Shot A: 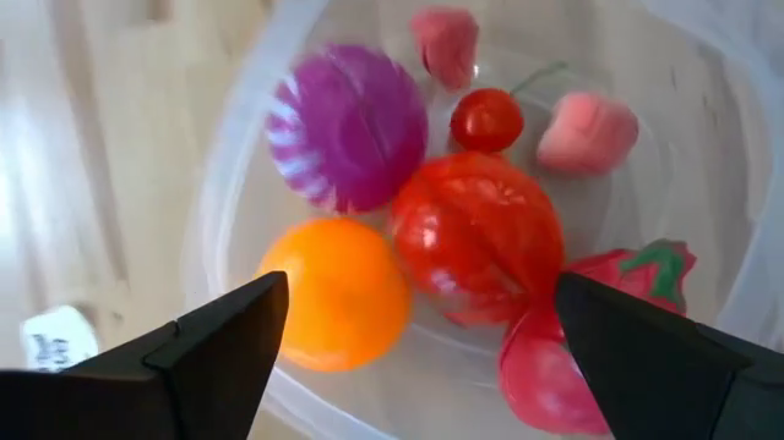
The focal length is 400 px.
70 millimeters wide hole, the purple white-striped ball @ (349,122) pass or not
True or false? True
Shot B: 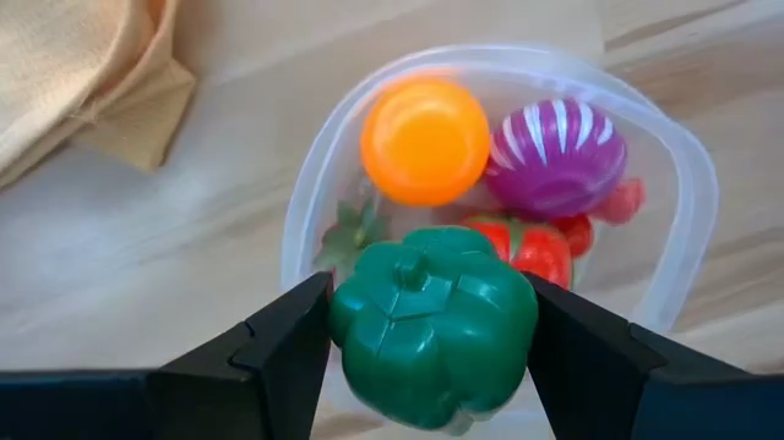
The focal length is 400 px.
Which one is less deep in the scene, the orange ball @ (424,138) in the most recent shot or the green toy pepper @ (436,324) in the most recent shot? green toy pepper
